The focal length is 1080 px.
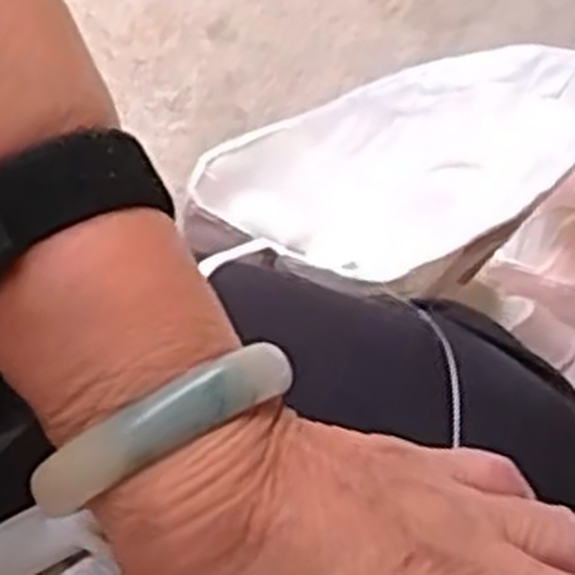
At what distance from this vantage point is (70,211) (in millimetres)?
235

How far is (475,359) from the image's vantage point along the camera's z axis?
1.275 ft

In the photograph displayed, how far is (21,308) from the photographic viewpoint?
0.23m

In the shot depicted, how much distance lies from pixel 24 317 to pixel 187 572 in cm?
6.5

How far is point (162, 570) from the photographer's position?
0.741 feet

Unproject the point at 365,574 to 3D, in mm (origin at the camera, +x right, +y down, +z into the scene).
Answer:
(16, 60, 225)

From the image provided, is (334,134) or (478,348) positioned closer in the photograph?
(478,348)

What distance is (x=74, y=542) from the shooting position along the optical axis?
301mm

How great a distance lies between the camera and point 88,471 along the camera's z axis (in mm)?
240

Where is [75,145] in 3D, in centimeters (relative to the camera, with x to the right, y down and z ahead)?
(-4.7, -3.2, 24.0)

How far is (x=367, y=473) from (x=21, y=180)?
0.10 m

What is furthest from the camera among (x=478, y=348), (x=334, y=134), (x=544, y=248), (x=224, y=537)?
(x=544, y=248)

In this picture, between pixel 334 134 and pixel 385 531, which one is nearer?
pixel 385 531

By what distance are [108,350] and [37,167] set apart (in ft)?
0.14

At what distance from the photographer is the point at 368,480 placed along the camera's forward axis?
0.24m

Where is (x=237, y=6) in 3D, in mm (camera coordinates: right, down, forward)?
(-43, -240, 922)

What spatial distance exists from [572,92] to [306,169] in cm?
14.3

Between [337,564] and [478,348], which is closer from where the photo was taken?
[337,564]

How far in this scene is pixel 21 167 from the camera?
23.3 cm

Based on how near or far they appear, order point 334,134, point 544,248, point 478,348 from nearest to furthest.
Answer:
1. point 478,348
2. point 334,134
3. point 544,248

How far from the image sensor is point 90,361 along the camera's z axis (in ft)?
0.75
